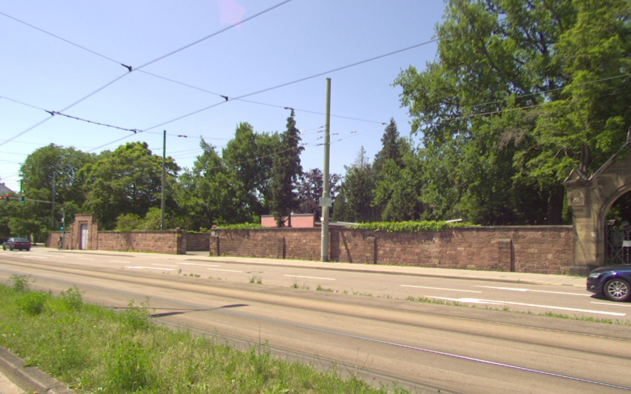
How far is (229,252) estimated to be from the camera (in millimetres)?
33549

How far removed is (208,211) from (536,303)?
175 feet

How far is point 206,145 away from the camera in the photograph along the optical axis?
62.9 metres

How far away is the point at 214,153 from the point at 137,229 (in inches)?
855

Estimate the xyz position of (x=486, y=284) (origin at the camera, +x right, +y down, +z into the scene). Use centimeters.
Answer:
(577, 288, 1508)

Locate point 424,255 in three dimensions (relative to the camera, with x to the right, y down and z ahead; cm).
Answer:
(535, 278, 2216)

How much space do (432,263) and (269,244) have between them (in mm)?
12283

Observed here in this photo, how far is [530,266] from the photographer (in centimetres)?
1848

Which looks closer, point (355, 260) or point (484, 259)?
point (484, 259)

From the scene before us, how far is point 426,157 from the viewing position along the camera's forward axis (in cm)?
3192

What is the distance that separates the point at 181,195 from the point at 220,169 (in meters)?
6.85

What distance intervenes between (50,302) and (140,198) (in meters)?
53.6

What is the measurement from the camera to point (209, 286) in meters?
14.9

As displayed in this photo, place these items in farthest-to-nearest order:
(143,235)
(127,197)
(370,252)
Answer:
(127,197) → (143,235) → (370,252)

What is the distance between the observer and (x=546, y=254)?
59.4 feet

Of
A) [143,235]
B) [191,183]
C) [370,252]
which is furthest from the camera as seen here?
[191,183]

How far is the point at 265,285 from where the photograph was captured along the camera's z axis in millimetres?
15366

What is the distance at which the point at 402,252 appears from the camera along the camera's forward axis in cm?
2292

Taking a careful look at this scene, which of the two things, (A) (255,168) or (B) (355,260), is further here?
(A) (255,168)

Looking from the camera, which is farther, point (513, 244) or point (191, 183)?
point (191, 183)

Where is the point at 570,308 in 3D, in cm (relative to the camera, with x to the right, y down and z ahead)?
(593, 252, 1025)

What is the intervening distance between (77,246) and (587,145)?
51.7 metres

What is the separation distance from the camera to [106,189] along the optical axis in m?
57.7
